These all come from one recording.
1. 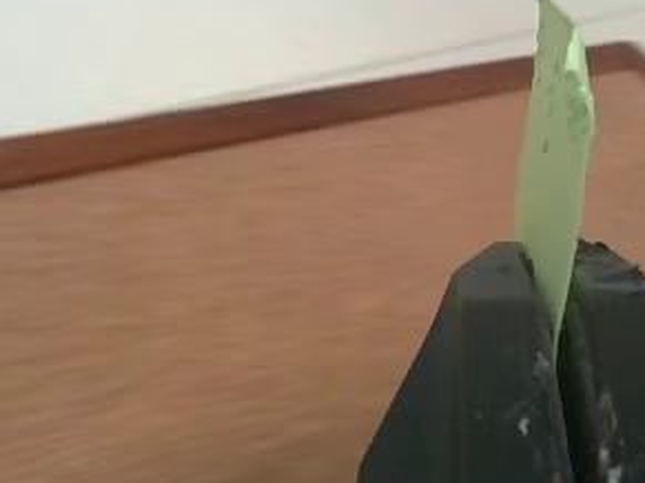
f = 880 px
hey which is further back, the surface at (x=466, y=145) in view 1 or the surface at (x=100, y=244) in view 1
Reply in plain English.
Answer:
The surface at (x=466, y=145) in view 1 is deeper.
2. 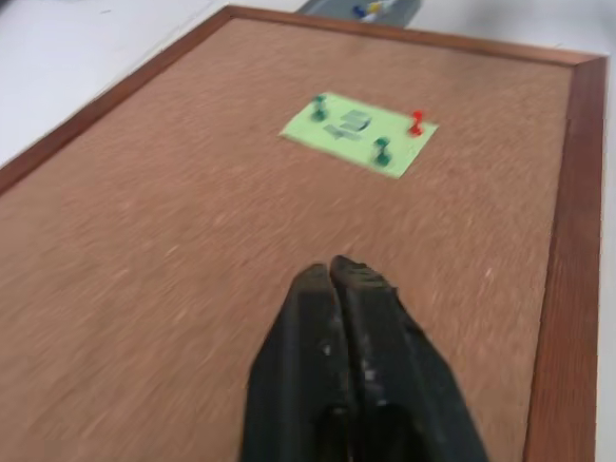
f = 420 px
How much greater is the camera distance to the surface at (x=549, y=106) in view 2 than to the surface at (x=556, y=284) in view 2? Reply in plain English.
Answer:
It's 8.1 cm deeper.
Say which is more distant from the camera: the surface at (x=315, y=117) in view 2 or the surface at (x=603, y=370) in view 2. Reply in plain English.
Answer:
That's the surface at (x=315, y=117) in view 2.
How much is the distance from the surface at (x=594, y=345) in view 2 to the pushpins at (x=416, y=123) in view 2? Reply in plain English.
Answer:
About 13.8 cm.
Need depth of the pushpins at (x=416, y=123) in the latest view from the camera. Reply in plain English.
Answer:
Estimated at 22.9 cm.
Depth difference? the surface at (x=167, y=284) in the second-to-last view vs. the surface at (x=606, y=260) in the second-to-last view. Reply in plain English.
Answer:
The surface at (x=167, y=284) in the second-to-last view is farther by 15.0 cm.
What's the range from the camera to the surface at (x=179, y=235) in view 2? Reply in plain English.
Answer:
Close to 18.4 cm.
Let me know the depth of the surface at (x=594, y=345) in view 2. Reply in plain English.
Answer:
13.9 cm from the camera.
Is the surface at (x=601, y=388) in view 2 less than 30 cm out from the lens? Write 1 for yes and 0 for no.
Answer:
1
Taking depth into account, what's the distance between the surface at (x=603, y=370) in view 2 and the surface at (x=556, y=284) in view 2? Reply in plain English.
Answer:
Approximately 3.3 cm.
